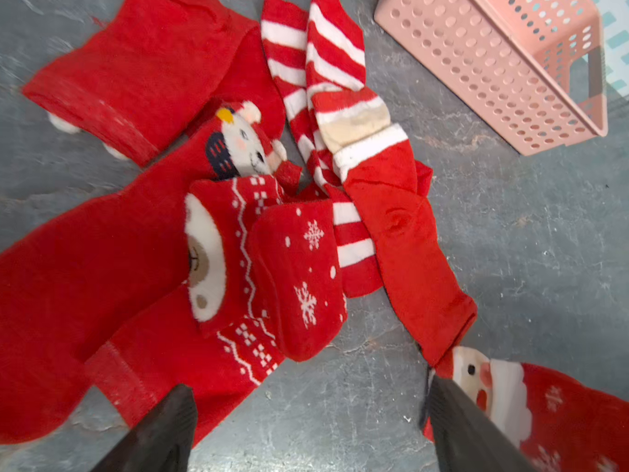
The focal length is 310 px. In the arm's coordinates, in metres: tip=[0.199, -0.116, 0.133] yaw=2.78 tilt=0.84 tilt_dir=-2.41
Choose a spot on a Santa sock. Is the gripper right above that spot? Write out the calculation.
Santa sock: at (2, 338)
Where the gripper would land: (227, 358)
Gap right in the image: about -0.107 m
Gap up in the image: about 0.015 m
Image right, in the arm's axes = (cos(yaw), sin(yaw)) = (cos(2.78), sin(2.78)) = (-0.935, 0.354)
Image up, in the arm's axes = (-sin(yaw), cos(yaw)) = (-0.354, -0.935)
Move = gap right * image right + gap up * image up = -0.107 * (-0.935, 0.354) + 0.015 * (-0.354, -0.935) = (0.095, -0.052) m
Target = tip + move = (0.199, -0.116) + (0.095, -0.052) = (0.294, -0.168) m
Distance to move = sqrt(0.095^2 + (-0.052)^2) = 0.108 m
Lined up (within 0.02 m)? 0.108 >= 0.02, so no
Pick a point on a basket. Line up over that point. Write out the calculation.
Basket: at (497, 23)
Where the gripper would land: (227, 358)
Gap right in the image: about 0.208 m
Gap up in the image: about 0.262 m
Image right, in the arm's axes = (cos(yaw), sin(yaw)) = (cos(2.78), sin(2.78)) = (-0.935, 0.354)
Image up, in the arm's axes = (-sin(yaw), cos(yaw)) = (-0.354, -0.935)
Move = gap right * image right + gap up * image up = 0.208 * (-0.935, 0.354) + 0.262 * (-0.354, -0.935) = (-0.287, -0.171) m
Target = tip + move = (0.199, -0.116) + (-0.287, -0.171) = (-0.088, -0.287) m
Distance to move = sqrt((-0.287)^2 + (-0.171)^2) = 0.334 m
Lined up before the move (within 0.02 m)? 0.334 >= 0.02, so no
